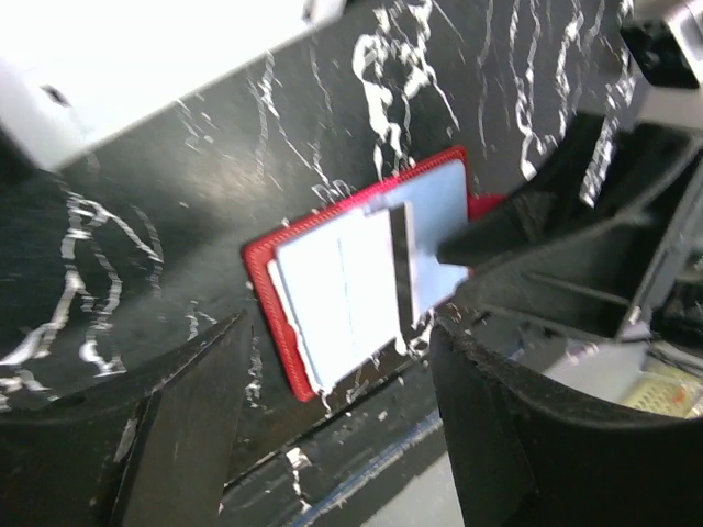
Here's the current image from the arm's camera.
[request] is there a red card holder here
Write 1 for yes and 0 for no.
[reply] 1
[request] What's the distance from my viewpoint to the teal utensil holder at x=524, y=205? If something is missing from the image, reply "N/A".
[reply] N/A
